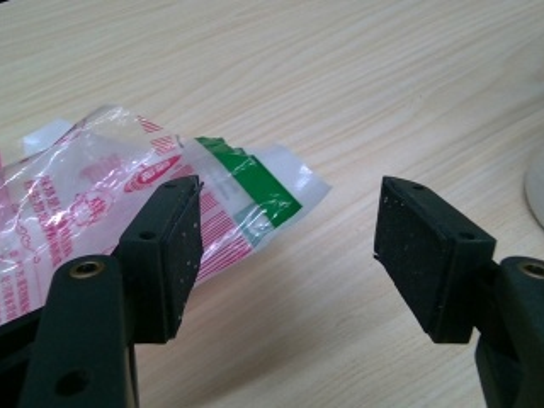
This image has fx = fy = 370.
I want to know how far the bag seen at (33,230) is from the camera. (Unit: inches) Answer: 5.8
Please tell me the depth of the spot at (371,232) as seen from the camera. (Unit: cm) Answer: 18.2
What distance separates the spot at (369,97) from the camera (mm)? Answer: 236
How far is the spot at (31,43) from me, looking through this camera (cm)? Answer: 30.7
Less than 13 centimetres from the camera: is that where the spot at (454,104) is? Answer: no
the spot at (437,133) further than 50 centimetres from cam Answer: no
